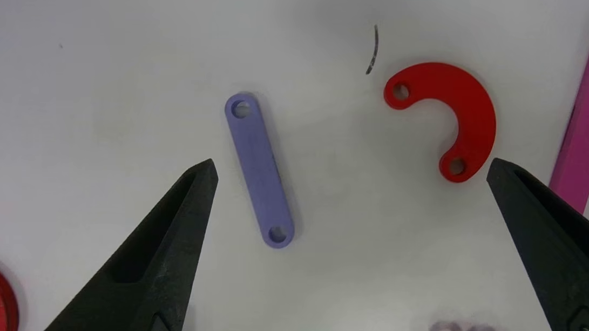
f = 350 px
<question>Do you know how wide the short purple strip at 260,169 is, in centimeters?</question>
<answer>Edge to edge, the short purple strip at 260,169 spans 2.0 cm.</answer>
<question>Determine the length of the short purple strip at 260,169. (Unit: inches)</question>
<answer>Measured end to end, the short purple strip at 260,169 is approximately 3.5 in.</answer>
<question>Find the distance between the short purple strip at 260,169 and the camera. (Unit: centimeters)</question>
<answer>The short purple strip at 260,169 sits 19.2 cm from the camera.</answer>
